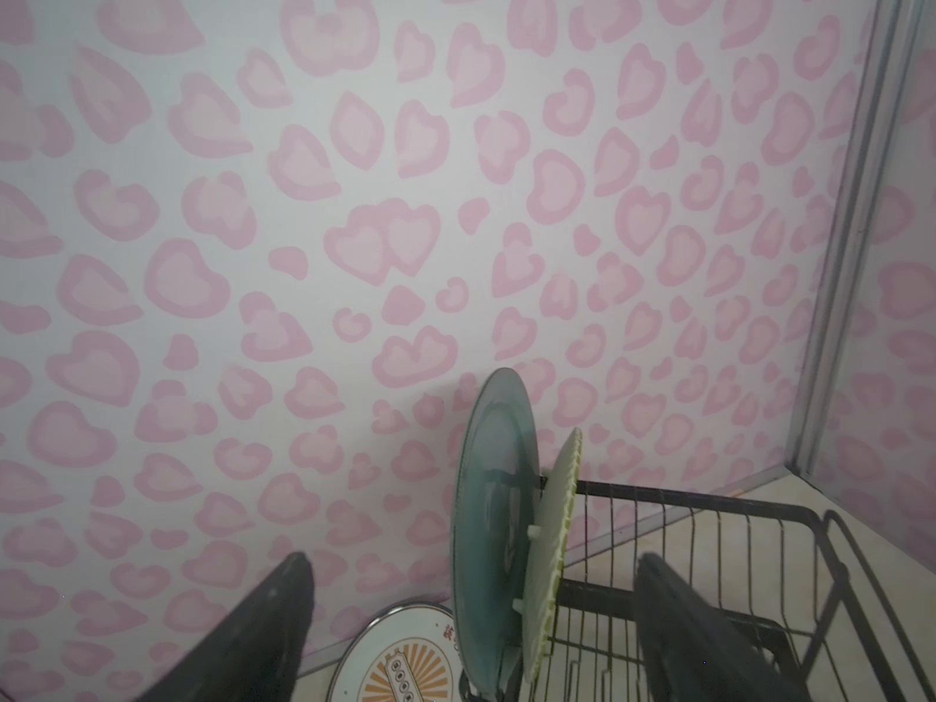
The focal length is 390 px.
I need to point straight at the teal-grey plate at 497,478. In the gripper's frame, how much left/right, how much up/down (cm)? Right: 2.8 cm, then down: 15.2 cm.
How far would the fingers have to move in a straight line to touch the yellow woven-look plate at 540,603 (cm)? 18.9 cm.
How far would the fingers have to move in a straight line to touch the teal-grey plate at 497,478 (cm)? 24.5 cm.
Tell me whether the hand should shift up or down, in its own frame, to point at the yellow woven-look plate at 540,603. Down.
